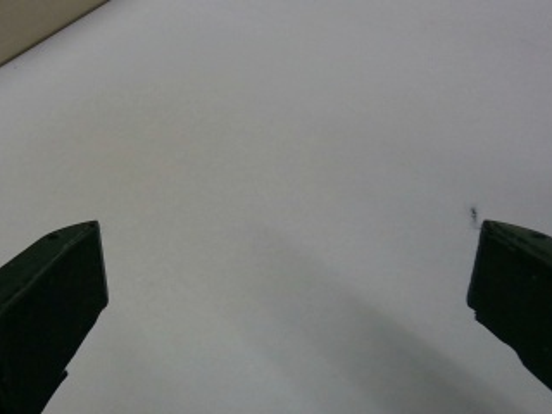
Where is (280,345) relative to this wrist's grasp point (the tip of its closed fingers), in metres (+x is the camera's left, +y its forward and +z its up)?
(0.000, 0.029, -0.046)

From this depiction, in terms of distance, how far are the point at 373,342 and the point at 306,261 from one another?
4.2 centimetres

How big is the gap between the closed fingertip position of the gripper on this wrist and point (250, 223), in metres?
0.069

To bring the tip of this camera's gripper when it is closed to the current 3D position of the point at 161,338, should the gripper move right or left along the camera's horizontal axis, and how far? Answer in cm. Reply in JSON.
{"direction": "left", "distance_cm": 4.9}

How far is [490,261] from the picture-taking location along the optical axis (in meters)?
0.086

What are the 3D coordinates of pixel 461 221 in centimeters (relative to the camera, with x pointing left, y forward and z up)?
(-7.7, 16.0, -0.6)

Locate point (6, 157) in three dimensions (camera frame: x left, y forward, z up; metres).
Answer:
(0.196, 0.258, 0.036)

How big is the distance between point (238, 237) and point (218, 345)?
0.167 feet

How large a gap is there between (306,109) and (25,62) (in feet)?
1.019

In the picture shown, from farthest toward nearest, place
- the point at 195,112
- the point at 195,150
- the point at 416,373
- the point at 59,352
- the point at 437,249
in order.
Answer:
the point at 195,112 → the point at 195,150 → the point at 437,249 → the point at 416,373 → the point at 59,352

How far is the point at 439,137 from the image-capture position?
19.2 centimetres

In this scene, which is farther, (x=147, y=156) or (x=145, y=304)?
(x=147, y=156)

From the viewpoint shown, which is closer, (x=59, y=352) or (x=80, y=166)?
(x=59, y=352)

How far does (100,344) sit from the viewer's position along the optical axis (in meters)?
0.155

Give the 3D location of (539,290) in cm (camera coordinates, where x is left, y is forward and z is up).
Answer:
(-5.0, 7.5, -1.6)

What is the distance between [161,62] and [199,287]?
0.689ft

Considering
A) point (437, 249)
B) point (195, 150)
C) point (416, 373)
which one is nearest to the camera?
point (416, 373)

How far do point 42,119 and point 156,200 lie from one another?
15.5 centimetres

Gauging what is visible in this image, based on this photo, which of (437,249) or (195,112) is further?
(195,112)

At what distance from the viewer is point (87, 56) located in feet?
1.097

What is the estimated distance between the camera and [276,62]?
0.262 metres

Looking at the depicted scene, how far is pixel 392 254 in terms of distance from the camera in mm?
157

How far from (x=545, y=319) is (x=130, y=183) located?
0.199 meters

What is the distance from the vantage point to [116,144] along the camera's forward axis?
241 mm

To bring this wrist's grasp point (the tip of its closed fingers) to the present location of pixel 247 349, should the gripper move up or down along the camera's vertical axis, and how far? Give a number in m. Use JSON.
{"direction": "down", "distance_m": 0.048}

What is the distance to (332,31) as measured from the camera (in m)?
0.273

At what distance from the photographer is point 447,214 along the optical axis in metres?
0.163
